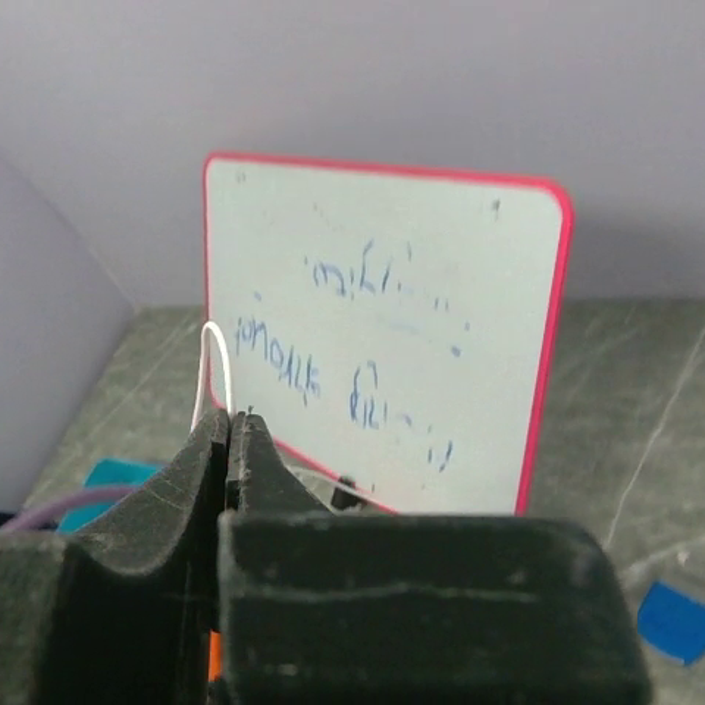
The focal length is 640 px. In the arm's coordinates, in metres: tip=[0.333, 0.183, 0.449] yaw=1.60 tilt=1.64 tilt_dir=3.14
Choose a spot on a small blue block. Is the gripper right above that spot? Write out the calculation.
Small blue block: at (679, 620)
Spot straight below the gripper: below the picture
Error right in the picture ≈ 0.114 m
Error up in the picture ≈ 0.083 m
Picture right, in the arm's axes = (cos(yaw), sin(yaw)) = (cos(1.60), sin(1.60)) = (-0.029, 1.000)
Picture up, in the arm's axes = (-sin(yaw), cos(yaw)) = (-1.000, -0.029)
Move = error right · picture right + error up · picture up = 0.114 · (-0.029, 1.000) + 0.083 · (-1.000, -0.029) = (-0.086, 0.112) m
Goal = tip + move = (0.333, 0.183) + (-0.086, 0.112) = (0.247, 0.295) m
Length of the move = √((-0.086)² + 0.112²) = 0.141 m
Lined up (within 0.02 m)? 0.141 ≥ 0.02, so no
